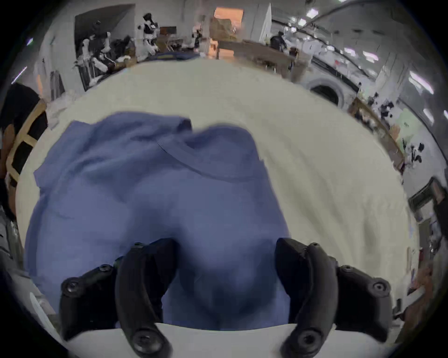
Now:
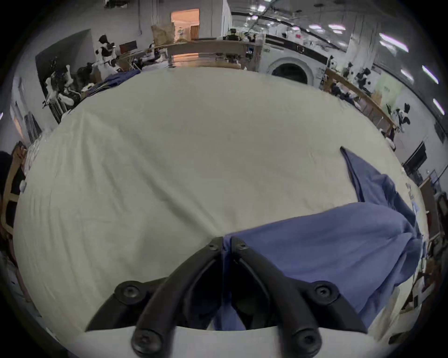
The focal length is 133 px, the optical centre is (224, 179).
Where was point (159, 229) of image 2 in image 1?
[298, 167]
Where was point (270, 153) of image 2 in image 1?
[333, 146]
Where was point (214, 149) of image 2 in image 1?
[309, 134]
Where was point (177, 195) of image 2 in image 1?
[301, 151]
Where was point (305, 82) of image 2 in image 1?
[336, 104]
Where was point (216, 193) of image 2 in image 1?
[318, 157]
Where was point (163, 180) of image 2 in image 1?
[290, 140]
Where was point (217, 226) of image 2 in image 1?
[323, 173]
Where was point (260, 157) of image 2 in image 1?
[330, 147]
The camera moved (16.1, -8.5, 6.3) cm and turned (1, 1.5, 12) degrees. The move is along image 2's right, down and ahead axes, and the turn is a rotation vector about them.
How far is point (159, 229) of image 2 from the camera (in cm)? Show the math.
Same point in image 1: (298, 167)
Lens distortion: too large to triangulate
Estimated depth ≈ 11.4 cm
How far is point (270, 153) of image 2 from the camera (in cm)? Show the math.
Same point in image 1: (333, 146)
Lens distortion: too large to triangulate
Estimated depth ≈ 18.0 cm
